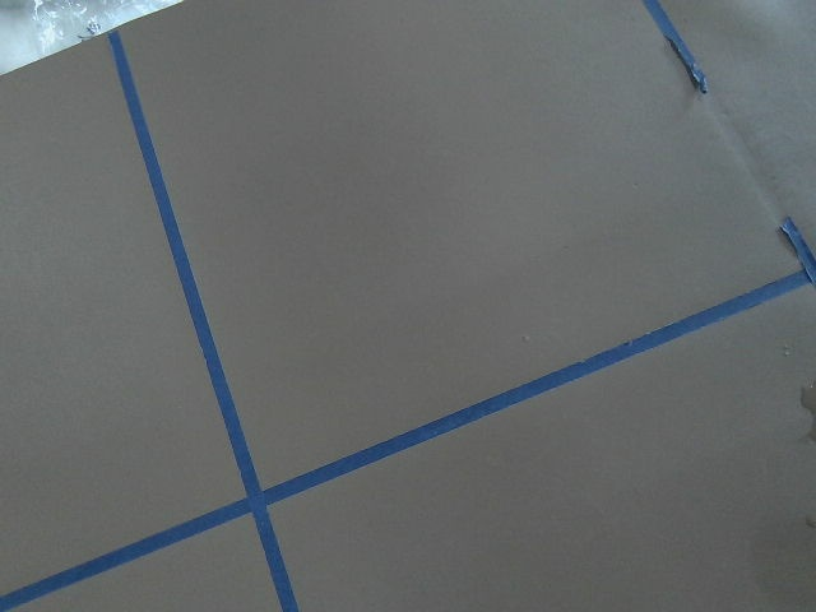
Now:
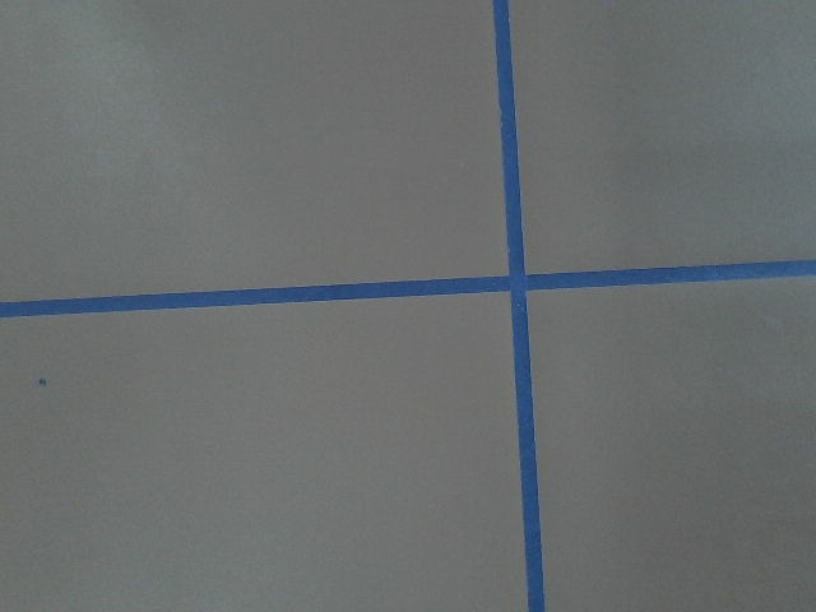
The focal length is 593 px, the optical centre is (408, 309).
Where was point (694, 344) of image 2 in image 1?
[431, 506]
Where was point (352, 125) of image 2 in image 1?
[72, 404]
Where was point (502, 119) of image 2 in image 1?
[204, 354]
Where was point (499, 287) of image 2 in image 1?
[240, 512]
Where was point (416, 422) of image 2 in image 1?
out of view
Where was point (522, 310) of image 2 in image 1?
[266, 527]
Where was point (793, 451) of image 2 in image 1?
[554, 580]
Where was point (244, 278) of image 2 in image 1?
[1, 584]
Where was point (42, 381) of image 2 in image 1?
out of view
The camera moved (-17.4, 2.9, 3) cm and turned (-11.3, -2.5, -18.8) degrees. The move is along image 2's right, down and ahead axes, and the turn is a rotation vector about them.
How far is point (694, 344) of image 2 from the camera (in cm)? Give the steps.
Same point in image 1: (431, 506)
Lens distortion: small
Without the rotation = (431, 506) rotated by (11.3, 2.5, 18.8) degrees = (412, 386)
Disparity in x = 412 - 694 = -282 px
Pixels from centre = 412 - 408 = 4 px
Depth = (focal length × move right - pixels from centre × move ahead) / disparity = (593 × (-17.4) - 4 × 3) / (-282) = (-10318.2 - 12) / (-282) = -10330.2 / (-282) = 36.6 cm
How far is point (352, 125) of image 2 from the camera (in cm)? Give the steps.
Same point in image 1: (72, 404)
Lens distortion: small
Without the rotation = (72, 404) rotated by (11.3, 2.5, 18.8) degrees = (110, 181)
Disparity in x = 110 - 352 = -242 px
Pixels from centre = 110 - 408 = -298 px
Depth = (focal length × move right - pixels from centre × move ahead) / disparity = (593 × (-17.4) - (-298) × 3) / (-242) = (-10318.2 - (-894)) / (-242) = -9424.2 / (-242) = 38.9 cm
